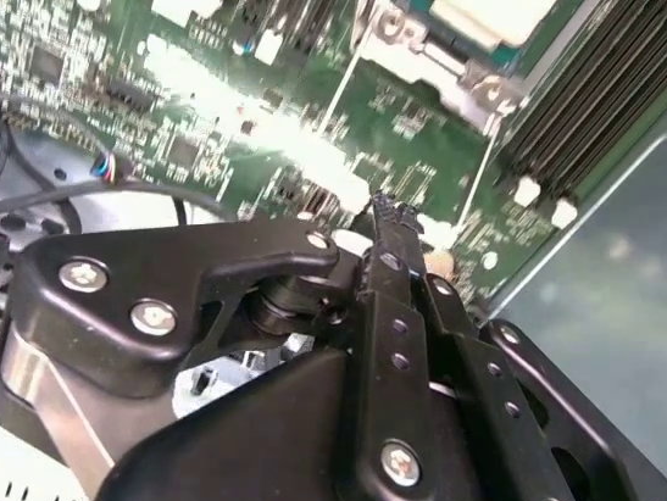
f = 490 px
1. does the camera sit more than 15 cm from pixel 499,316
yep
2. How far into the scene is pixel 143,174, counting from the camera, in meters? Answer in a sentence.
Pixel 143,174 appears at a camera distance of 0.214 m.
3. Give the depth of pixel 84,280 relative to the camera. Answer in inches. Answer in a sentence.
The range from the camera to pixel 84,280 is 2.7 in.
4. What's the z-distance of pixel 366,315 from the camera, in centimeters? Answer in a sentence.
Measured from the camera, pixel 366,315 is 9.3 cm away.
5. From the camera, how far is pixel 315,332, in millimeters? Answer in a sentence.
Pixel 315,332 lies at roughly 113 mm from the camera.
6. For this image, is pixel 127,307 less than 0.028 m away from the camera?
nope
